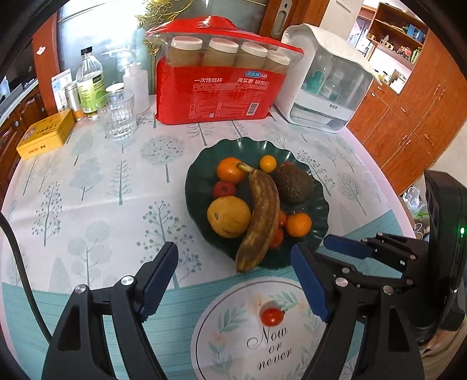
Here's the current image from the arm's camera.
To keep a napkin apart from the bottle seen at <135, 78>, which side of the photo, right or left, should it be placed on?

Right

To drag a selection box from the center of the bottle seen at <135, 78> to the center of the large yellow fruit seen at <229, 215> in top-origin pixel coordinates, would the y displacement be positive or negative?

Positive

If a scanner read the photo column by column starting from the left, which would it reach first: the bottle seen at <135, 78> or the large yellow fruit seen at <229, 215>?

The bottle

